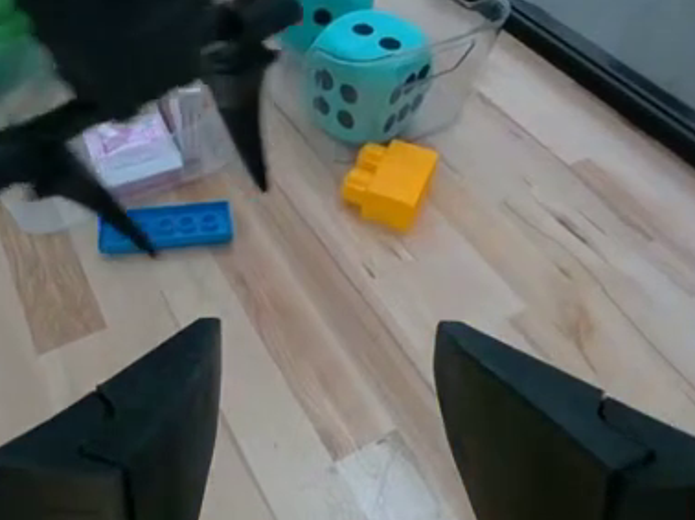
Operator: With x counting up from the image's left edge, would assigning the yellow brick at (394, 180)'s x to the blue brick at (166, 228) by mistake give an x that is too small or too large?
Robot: Too large.
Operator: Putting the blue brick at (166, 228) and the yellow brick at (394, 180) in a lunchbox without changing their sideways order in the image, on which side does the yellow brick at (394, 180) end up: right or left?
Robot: Right.
